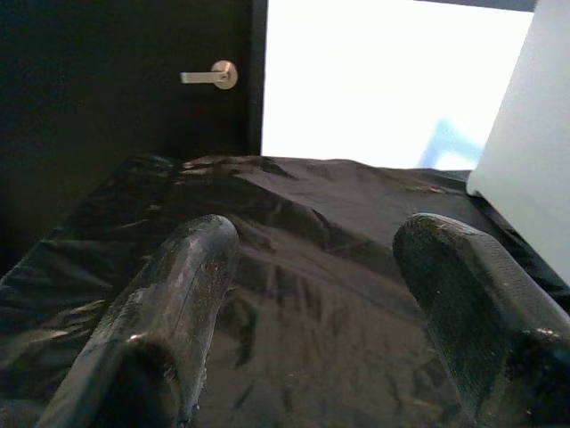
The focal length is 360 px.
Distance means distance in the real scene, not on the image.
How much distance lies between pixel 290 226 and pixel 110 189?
10.58 inches

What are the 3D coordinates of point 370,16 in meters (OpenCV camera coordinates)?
(0.157, -0.391, 0.710)

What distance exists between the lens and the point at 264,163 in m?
0.662

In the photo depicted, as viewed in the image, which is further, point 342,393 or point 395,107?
point 395,107

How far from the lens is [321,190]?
58.7 cm

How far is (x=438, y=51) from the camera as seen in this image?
0.743 metres

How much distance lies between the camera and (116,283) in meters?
0.345

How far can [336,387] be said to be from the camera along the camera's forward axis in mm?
263

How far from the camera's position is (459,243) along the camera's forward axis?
0.250ft

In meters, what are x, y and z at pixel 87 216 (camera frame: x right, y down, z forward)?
(-0.252, 0.002, 0.447)

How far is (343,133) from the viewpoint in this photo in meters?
0.785

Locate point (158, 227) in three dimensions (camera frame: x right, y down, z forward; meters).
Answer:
(-0.161, 0.016, 0.440)

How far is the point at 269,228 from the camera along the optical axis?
45.6cm

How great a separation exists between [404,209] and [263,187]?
219 mm

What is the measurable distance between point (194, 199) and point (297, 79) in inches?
14.71

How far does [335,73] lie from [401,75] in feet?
0.458

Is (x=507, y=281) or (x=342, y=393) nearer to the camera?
(x=507, y=281)

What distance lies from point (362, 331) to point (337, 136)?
0.547 meters

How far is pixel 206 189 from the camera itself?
1.782 feet

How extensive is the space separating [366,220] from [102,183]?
1.269ft

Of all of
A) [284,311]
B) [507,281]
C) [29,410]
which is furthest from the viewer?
[284,311]

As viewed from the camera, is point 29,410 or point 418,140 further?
point 418,140

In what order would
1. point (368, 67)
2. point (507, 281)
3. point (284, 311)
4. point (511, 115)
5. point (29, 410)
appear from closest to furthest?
point (507, 281) → point (29, 410) → point (284, 311) → point (511, 115) → point (368, 67)
